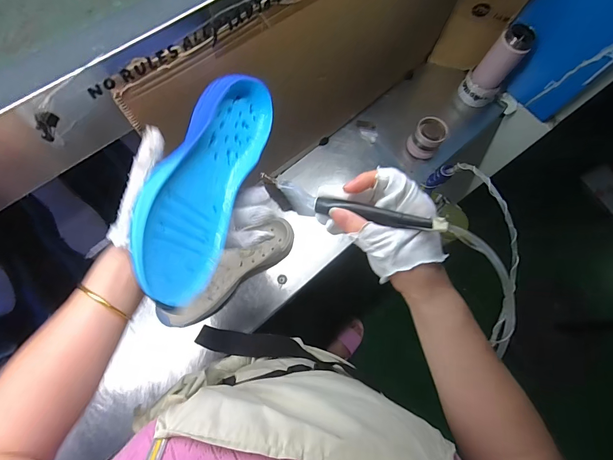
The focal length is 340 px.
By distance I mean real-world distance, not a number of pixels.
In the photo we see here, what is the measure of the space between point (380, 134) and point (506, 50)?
29.9cm

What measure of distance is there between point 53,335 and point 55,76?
0.225 m

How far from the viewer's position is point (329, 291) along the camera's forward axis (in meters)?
1.405

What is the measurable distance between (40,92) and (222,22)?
179 mm

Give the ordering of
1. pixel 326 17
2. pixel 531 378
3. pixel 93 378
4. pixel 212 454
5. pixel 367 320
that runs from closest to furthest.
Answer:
1. pixel 212 454
2. pixel 93 378
3. pixel 326 17
4. pixel 531 378
5. pixel 367 320

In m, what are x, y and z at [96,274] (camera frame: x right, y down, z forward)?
(-0.207, 0.044, 0.338)

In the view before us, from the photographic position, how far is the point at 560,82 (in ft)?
2.436

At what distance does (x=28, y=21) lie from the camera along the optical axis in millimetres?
303

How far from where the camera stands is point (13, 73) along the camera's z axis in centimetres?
28.5

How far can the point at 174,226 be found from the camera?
0.344 meters

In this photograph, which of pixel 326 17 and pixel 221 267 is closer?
pixel 326 17

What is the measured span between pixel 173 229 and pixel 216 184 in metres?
0.070

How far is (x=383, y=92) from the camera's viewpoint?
2.713ft

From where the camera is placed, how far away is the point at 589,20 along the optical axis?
0.657m

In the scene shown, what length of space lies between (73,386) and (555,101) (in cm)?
100.1

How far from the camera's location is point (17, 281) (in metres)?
0.675

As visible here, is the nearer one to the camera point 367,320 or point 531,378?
point 531,378

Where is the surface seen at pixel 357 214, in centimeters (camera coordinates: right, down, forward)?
(4.4, -1.4, 29.5)

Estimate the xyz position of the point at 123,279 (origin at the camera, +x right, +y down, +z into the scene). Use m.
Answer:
(-0.180, 0.049, 0.337)

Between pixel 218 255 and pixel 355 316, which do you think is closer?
pixel 218 255

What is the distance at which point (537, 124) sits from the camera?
85.0 cm

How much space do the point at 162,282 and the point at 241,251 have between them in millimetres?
332

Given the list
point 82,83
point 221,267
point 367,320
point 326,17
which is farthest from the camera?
point 367,320
